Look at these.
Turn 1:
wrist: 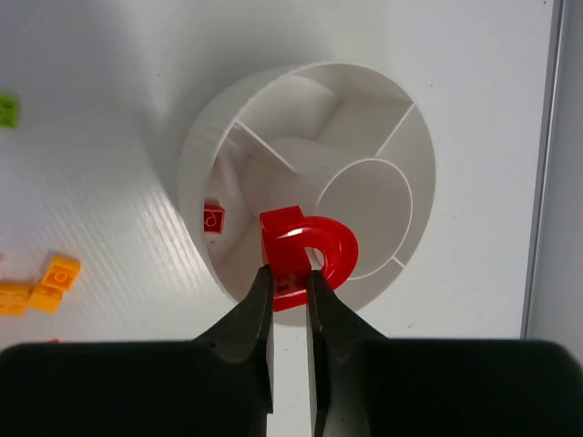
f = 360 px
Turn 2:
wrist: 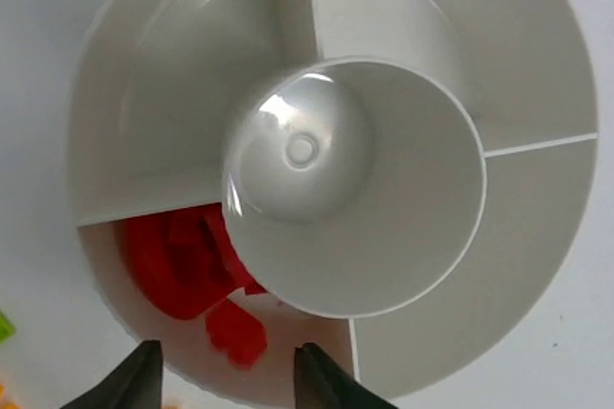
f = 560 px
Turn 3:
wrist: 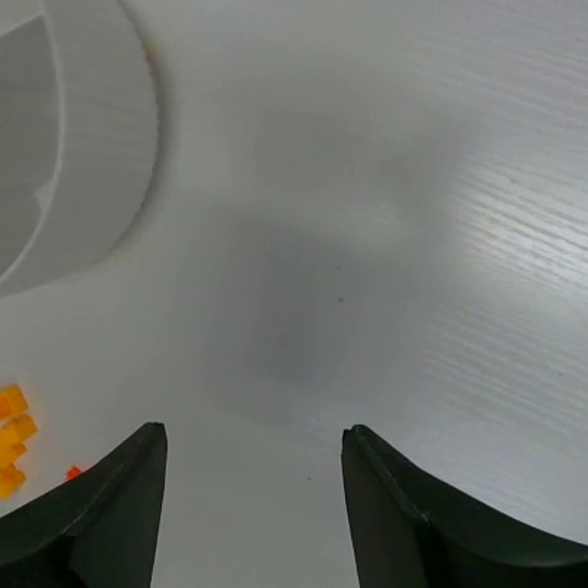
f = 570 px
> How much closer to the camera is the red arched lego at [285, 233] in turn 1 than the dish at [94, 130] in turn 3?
0.055m
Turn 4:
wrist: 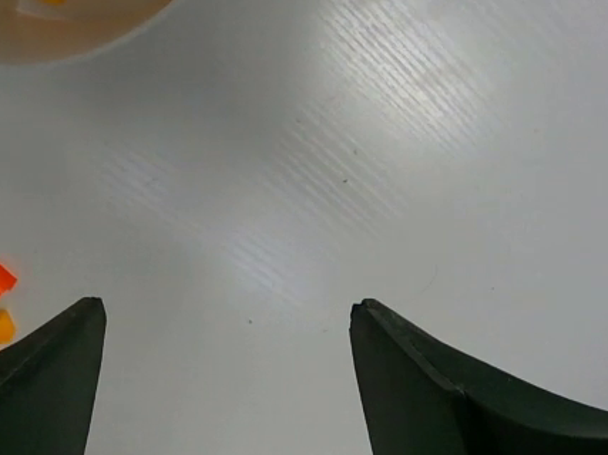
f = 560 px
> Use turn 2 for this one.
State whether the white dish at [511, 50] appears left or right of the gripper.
right
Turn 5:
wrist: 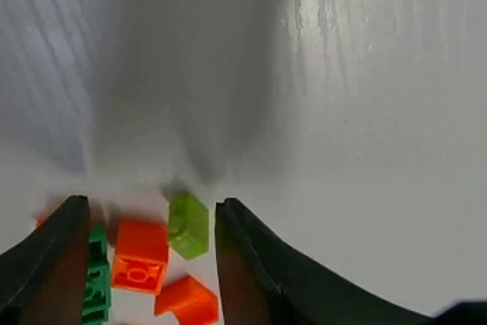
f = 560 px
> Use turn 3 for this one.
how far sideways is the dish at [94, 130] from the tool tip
left: 0.054m
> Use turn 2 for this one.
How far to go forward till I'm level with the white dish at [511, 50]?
0.075m
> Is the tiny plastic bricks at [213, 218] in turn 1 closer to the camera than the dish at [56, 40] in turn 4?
no
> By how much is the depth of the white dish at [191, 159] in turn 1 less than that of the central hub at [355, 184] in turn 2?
0.040m
